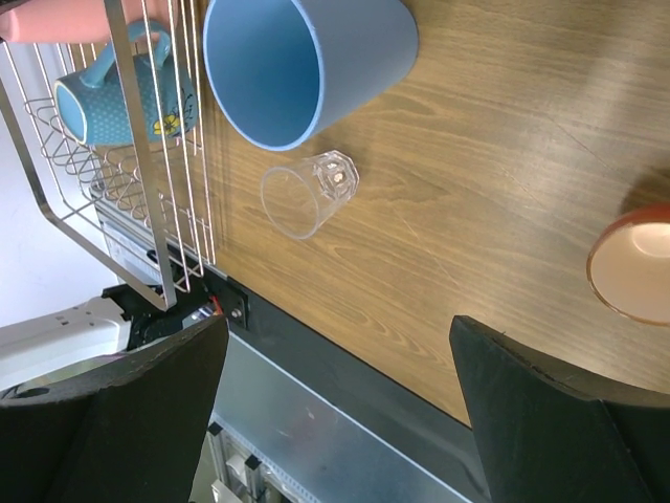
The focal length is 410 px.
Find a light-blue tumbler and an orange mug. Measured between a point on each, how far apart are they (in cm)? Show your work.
Light-blue tumbler: at (304, 63), depth ≈ 27.9 cm
Orange mug: at (633, 262), depth ≈ 26.2 cm
Difference in the image plane ≈ 25.4 cm
Depth difference = 27.9 - 26.2 = 1.7 cm
Total distance = √(difference in the image plane² + depth difference²) = √(25.4² + 1.7²) = 25.5 cm
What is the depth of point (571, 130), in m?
0.255
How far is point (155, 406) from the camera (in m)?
0.089
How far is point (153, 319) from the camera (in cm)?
54.6
